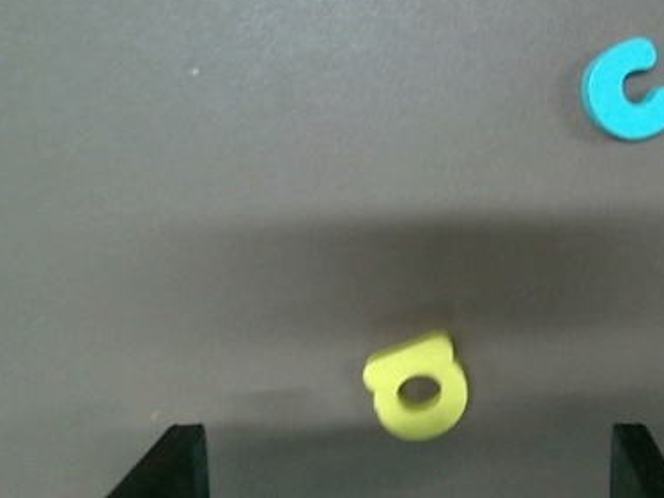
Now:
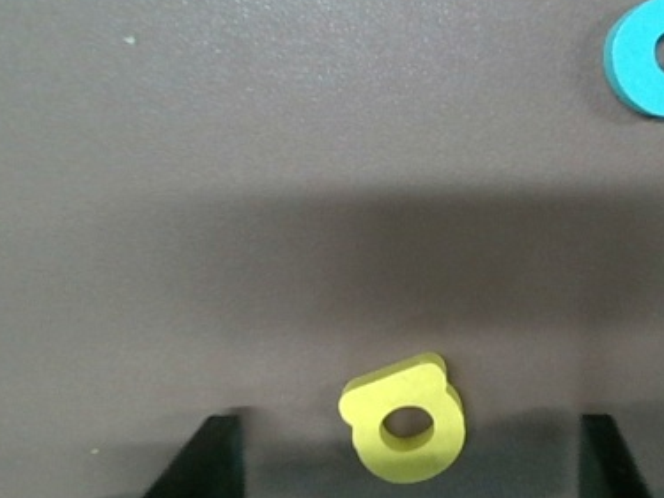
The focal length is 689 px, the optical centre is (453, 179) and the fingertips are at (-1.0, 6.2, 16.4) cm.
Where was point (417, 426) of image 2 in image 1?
[427, 392]
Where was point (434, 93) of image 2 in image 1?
[444, 117]
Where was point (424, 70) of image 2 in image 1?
[435, 98]
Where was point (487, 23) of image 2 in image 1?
[487, 61]
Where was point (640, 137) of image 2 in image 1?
[610, 155]
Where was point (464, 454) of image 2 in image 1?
[466, 416]
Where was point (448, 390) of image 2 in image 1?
[454, 362]
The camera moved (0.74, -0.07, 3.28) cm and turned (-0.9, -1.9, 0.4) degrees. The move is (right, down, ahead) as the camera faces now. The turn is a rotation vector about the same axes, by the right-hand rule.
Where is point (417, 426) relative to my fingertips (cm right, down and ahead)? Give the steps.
Match in image 1: (427, 392)
Lens distortion: small
Corrected for the turn = (427, 392) rotated by (0.9, 1.9, -0.4) degrees = (451, 380)
Disparity in y = 380 - 426 = -46 px
Pixels from centre = 380 - 179 = 201 px
Depth = (focal length * move down - pixels from centre * move ahead) / disparity = (689 * (-0.07) - 201 * 3.28) / (-46) = (-48.23 - 659.28) / (-46) = -707.51 / (-46) = 15.4 cm
Right of the camera = (x - centre x) * depth / focal length = (417 - 453) * 15.4 / 689 = -0.8 cm
Down from the camera = (y - centre y) * depth / focal length = (426 - 179) * 15.4 / 689 = 5.5 cm
Offset = (right, down, depth) - fingertips = (-0.8, 5.5, 15.4) - (-1.0, 6.2, 16.4) = (0.2, -0.7, -1.0) cm
If I closed now, would that point be between the fingertips? yes
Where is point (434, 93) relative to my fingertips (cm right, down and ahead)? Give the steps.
Match in image 1: (444, 117)
Lens distortion: small
Corrected for the turn = (444, 117) rotated by (0.9, 1.9, -0.4) degrees = (466, 106)
Disparity in x = 466 - 434 = 32 px
Pixels from centre = 466 - 453 = 13 px
Depth = (focal length * move right - pixels from centre * move ahead) / disparity = (689 * 0.74 - 13 * 3.28) / 32 = (509.86 - 42.64) / 32 = 467.22 / 32 = 14.6 cm
Right of the camera = (x - centre x) * depth / focal length = (434 - 453) * 14.6 / 689 = -0.4 cm
Down from the camera = (y - centre y) * depth / focal length = (93 - 179) * 14.6 / 689 = -1.8 cm
Offset = (right, down, depth) - fingertips = (-0.4, -1.8, 14.6) - (-1.0, 6.2, 16.4) = (0.6, -8.0, -1.8) cm
If I closed now, would that point be between the fingertips? no
